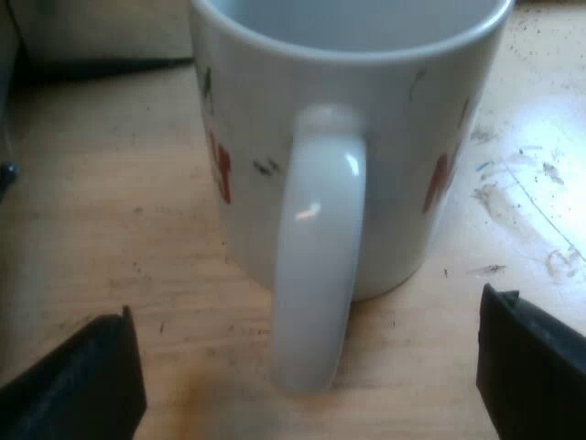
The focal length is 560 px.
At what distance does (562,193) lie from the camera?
8.78 inches

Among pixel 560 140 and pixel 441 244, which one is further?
pixel 560 140

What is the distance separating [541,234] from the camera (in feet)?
0.688

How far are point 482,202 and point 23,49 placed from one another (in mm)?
207

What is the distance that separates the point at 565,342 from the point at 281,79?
0.076 m

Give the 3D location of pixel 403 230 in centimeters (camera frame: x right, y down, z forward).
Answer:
(3.0, 0.0, 16.3)

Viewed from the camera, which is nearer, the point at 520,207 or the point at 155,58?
the point at 520,207

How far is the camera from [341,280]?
11.2 centimetres

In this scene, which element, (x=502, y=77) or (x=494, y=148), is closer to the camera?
(x=494, y=148)

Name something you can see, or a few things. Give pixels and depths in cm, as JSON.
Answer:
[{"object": "mug", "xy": [394, 183], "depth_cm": 14.3}]

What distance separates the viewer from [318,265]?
0.110 meters

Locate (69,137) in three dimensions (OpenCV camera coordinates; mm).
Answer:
(-96, -38, 234)

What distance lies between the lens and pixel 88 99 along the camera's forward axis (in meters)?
0.250

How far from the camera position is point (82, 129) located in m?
0.238

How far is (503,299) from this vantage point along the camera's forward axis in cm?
10.3

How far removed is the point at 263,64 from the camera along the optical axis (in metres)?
0.122

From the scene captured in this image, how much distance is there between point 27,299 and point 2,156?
0.219 feet

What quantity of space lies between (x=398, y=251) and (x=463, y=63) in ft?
0.207
